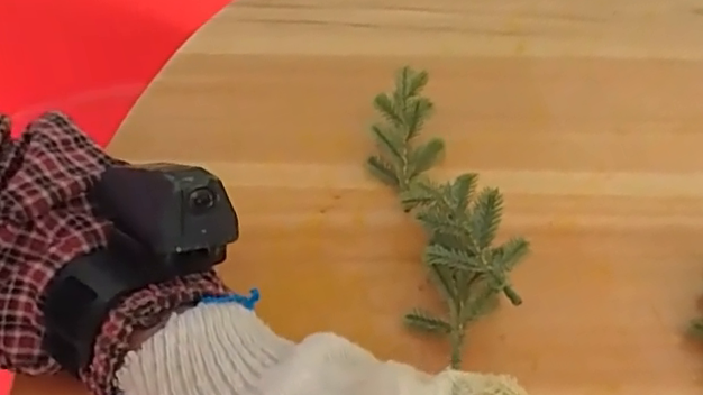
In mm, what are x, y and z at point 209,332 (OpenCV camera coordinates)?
(-50, 47, 235)

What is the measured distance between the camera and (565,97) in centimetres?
44.0

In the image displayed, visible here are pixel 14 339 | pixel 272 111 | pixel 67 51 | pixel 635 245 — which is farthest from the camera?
pixel 67 51

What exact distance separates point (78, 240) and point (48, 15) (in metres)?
0.710

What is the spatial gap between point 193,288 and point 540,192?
21.0 centimetres

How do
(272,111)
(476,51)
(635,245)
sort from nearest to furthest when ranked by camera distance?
(635,245), (272,111), (476,51)

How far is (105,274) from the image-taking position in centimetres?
25.9

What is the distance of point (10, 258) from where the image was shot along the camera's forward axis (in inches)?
10.93

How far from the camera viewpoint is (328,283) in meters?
0.333

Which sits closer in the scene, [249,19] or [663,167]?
[663,167]

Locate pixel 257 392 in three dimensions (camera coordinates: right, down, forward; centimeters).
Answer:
(-3.0, 6.2, 21.5)

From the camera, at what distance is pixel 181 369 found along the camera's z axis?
22.5 centimetres

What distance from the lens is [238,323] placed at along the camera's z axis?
0.805ft

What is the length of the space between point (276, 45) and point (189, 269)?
26.5 centimetres

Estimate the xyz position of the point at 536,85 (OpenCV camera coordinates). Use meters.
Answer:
(0.123, -0.074, 0.449)

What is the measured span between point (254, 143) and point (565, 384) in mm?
223

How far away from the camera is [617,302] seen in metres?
0.325

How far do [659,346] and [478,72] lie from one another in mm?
226

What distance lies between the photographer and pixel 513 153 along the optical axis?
404 mm

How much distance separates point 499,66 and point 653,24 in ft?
0.441

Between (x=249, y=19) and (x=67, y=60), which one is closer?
(x=249, y=19)

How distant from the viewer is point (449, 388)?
22.8 centimetres
